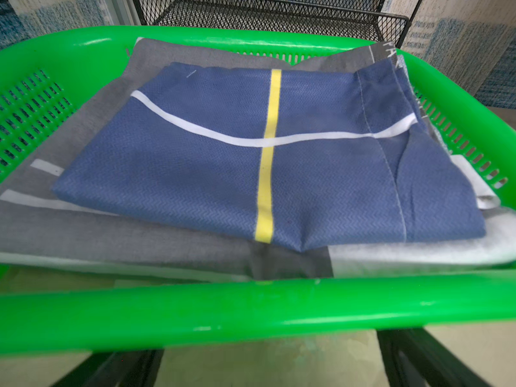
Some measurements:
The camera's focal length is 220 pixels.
Aligning with the green basket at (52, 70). Lateral correction? Vertical correction? A rough figure will do. Tell me briefly.
=> Adjust 18 centimetres to the left and 9 centimetres up.
In the direction the fingers point, how far is the green basket ahead of the jaws? A rough figure will do. Tell me briefly.
=> 13 centimetres from the fingertips.
